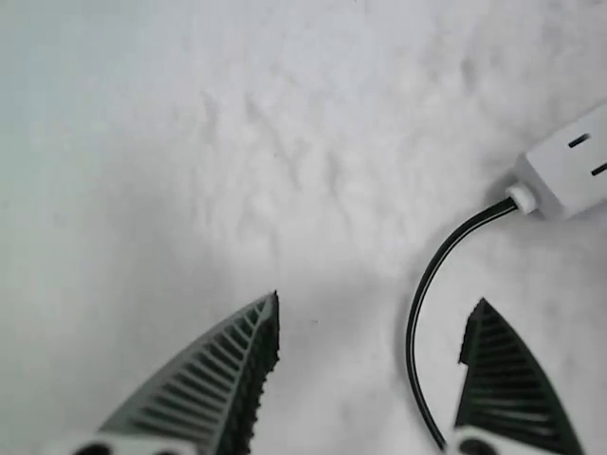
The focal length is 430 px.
From the camera's viewpoint, the closer of the spot at x=362, y=373 and the spot at x=71, y=63 is the spot at x=362, y=373.
The image puts the spot at x=97, y=339 at a depth of seventeen centimetres.
The distance between the camera and the spot at x=289, y=70 comes out to seventeen centimetres.
Between the spot at x=406, y=205 and the spot at x=508, y=384, the more distant from the lens is the spot at x=406, y=205.
The range from the camera to the spot at x=277, y=224 is sixteen centimetres.
A straight line from the spot at x=97, y=339 to the spot at x=289, y=70 would be thirteen centimetres long.
